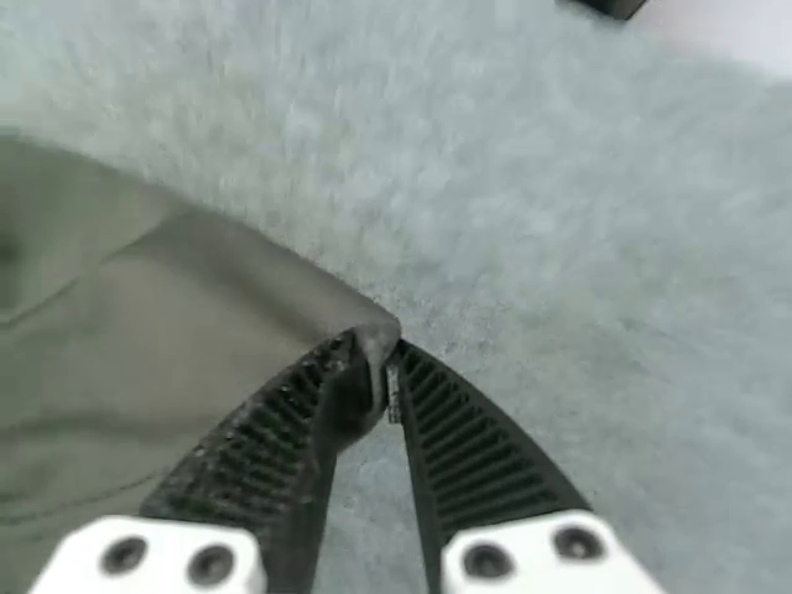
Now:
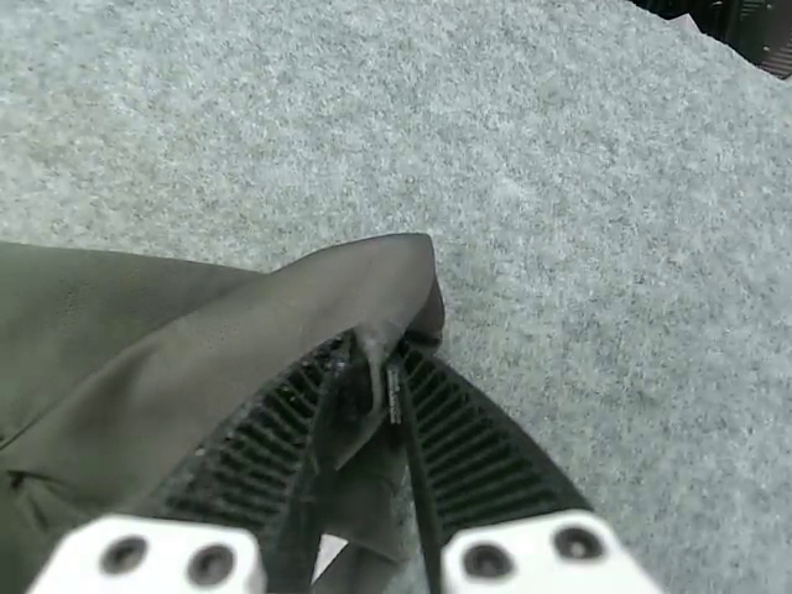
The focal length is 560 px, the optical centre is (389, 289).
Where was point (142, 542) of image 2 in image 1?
on the gripper
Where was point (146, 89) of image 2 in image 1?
out of view
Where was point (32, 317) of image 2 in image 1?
out of view
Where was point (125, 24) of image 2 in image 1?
out of view
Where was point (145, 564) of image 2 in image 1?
on the gripper
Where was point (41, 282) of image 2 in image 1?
out of view
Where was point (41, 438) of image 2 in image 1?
out of view
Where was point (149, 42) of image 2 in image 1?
out of view
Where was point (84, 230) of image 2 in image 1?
out of view
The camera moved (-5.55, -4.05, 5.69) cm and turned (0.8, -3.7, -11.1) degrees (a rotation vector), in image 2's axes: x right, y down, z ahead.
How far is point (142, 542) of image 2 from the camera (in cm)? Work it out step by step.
Same point in image 1: it moves with the camera, so can't triangulate
Estimated depth ≈ 7.6 cm
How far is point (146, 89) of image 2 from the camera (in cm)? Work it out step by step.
Same point in image 1: out of view, so can't triangulate
Estimated depth ≈ 19.2 cm
